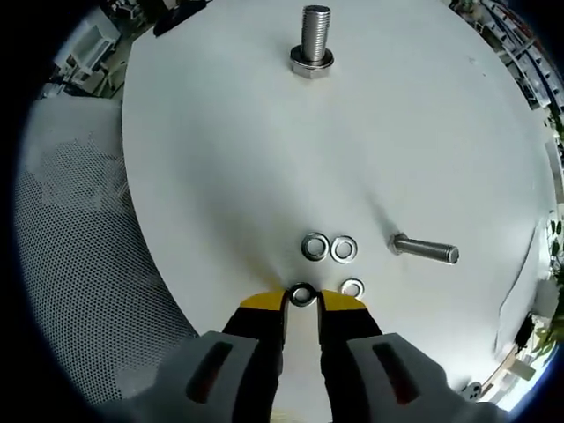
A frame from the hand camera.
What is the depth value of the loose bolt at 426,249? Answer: 8.5 centimetres.
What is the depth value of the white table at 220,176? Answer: 12.7 centimetres.
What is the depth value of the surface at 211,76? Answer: 13.3 centimetres.
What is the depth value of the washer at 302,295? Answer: 12.1 centimetres.
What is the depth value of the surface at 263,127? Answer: 12.9 centimetres.
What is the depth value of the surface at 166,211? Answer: 12.6 centimetres.
